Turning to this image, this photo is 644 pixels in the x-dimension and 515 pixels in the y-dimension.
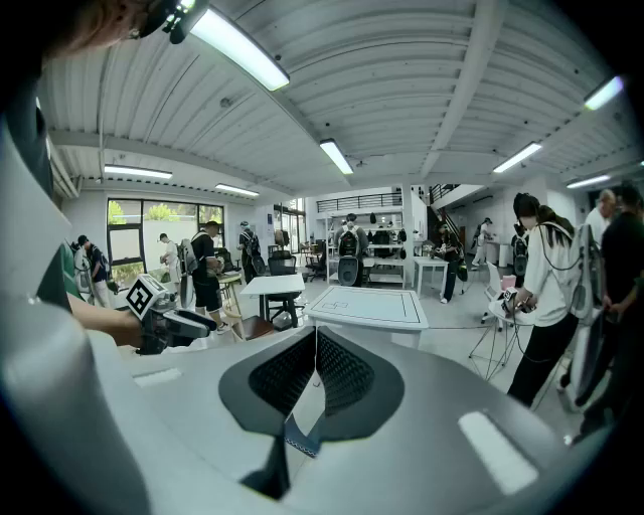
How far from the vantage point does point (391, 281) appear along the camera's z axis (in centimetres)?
353.6

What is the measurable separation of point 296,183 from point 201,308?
382.4 cm

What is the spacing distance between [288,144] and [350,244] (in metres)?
1.99

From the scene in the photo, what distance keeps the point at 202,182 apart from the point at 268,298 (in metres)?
3.58

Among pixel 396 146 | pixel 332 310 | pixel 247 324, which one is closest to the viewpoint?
pixel 332 310

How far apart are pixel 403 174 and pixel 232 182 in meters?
4.51

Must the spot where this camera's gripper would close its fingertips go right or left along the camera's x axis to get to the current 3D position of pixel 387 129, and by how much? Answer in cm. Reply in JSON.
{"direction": "right", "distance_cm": 103.3}

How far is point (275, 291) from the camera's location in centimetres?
156.8

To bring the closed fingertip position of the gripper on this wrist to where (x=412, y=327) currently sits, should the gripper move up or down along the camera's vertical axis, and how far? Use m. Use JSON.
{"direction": "down", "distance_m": 0.345}

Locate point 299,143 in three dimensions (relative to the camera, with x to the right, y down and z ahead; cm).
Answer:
(-33.1, -188.1, 220.1)

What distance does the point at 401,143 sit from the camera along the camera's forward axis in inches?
82.74

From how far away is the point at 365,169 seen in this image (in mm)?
3278

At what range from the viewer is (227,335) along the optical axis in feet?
6.16

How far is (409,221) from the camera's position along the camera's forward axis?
3.47 metres

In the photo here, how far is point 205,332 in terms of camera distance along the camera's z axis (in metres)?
0.23

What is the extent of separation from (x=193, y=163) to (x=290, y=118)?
190.6 centimetres

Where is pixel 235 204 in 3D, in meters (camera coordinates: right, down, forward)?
(-3.067, -1.890, 5.073)

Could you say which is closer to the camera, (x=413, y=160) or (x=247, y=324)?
(x=247, y=324)

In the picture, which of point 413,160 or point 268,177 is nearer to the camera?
point 413,160

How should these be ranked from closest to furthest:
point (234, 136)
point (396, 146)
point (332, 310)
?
point (332, 310) → point (234, 136) → point (396, 146)

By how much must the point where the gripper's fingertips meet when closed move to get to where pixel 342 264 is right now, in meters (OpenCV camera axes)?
(0.370, 0.074, 2.237)

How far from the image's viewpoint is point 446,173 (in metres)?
2.92

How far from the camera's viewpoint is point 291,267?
8.934 ft

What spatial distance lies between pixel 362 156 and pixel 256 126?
197.6cm

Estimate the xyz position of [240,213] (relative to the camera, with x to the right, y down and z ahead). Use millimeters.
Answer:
(-2942, -1588, 5277)

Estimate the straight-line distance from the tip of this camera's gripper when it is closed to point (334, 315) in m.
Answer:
0.92

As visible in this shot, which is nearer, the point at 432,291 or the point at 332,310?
the point at 332,310
